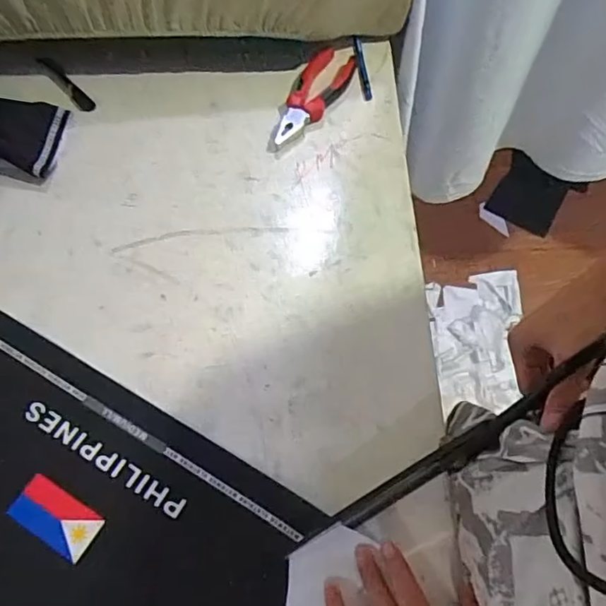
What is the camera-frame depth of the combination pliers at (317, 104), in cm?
63.7
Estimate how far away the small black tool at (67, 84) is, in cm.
68.6
